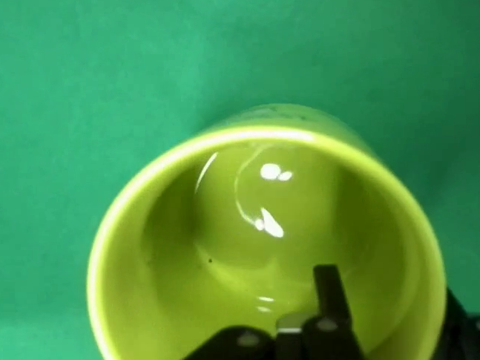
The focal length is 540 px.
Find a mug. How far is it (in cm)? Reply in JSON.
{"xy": [271, 198], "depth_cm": 20.5}
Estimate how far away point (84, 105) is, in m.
0.206
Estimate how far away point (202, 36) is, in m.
0.196
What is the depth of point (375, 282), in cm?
18.4
